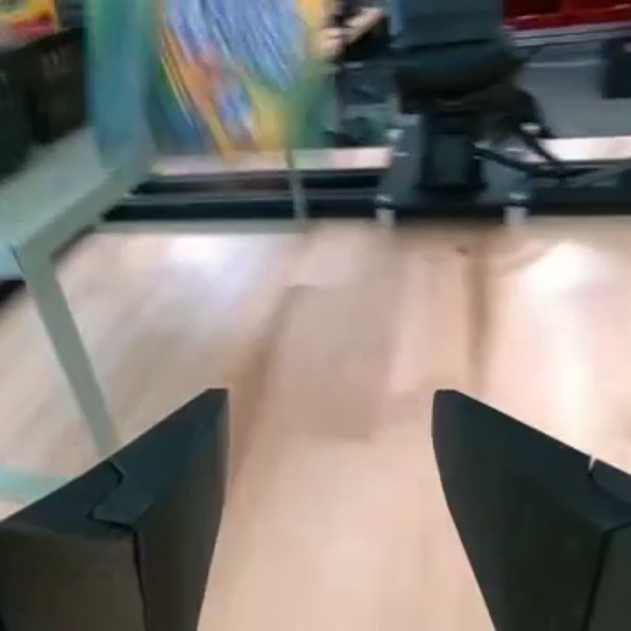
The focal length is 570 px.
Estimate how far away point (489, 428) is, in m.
0.085
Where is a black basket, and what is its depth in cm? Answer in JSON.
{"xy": [51, 53], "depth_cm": 28.5}
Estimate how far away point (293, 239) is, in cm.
50.8
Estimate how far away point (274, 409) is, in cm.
33.3
